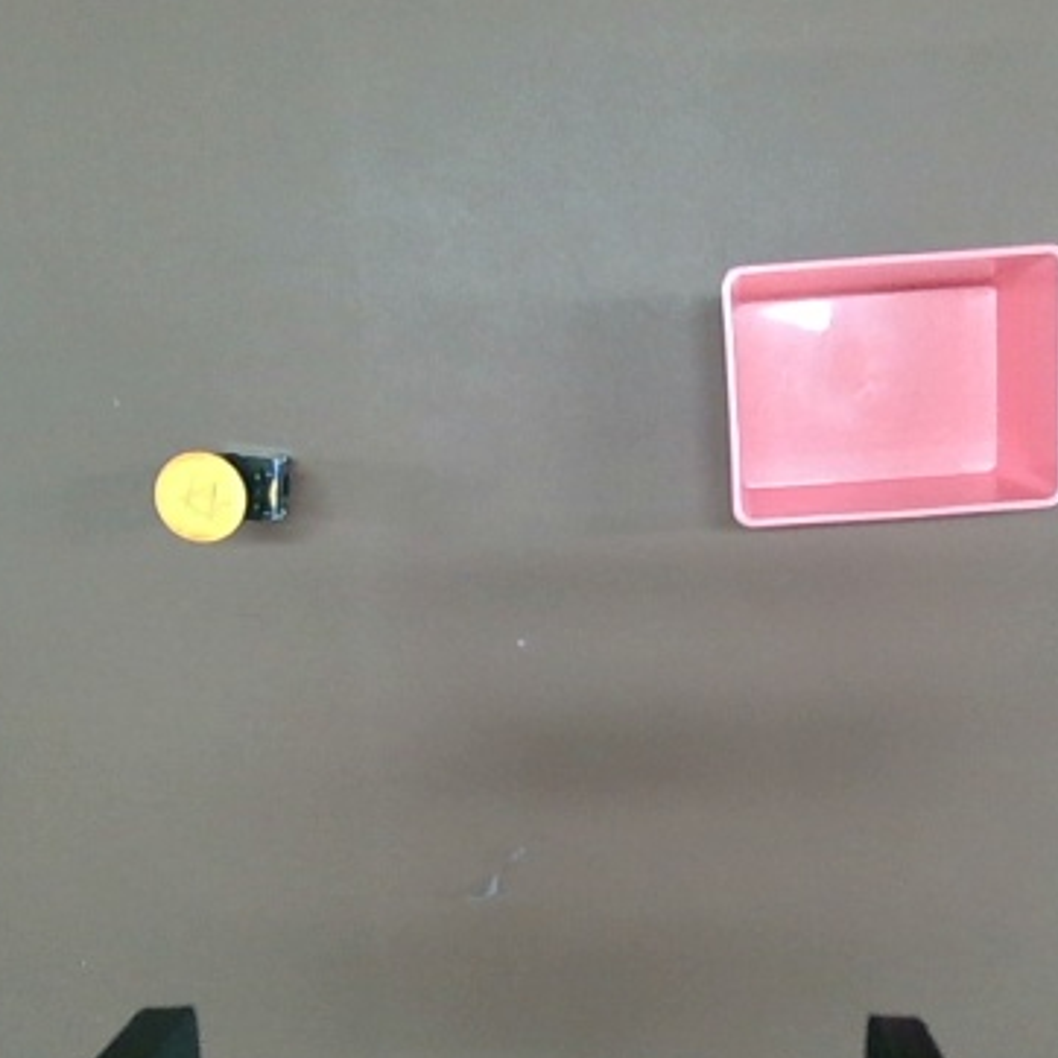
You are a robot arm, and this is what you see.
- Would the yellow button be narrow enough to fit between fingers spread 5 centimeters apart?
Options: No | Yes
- Yes
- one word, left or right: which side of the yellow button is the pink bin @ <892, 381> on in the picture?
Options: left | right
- right
